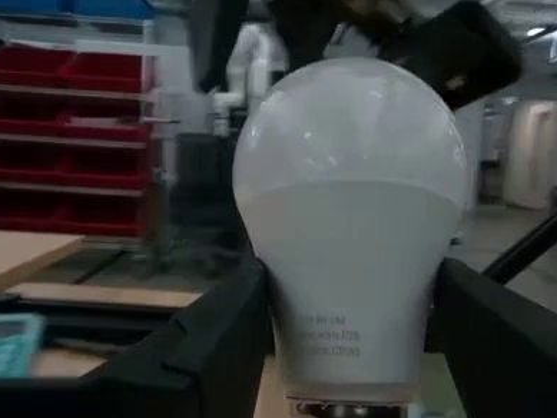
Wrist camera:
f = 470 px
For point (405, 394) versus point (105, 183), the deeper object is point (105, 183).
Point (443, 33) is at a depth of 0.19 metres.
By my estimate, point (407, 62) is 0.20 metres from the camera.
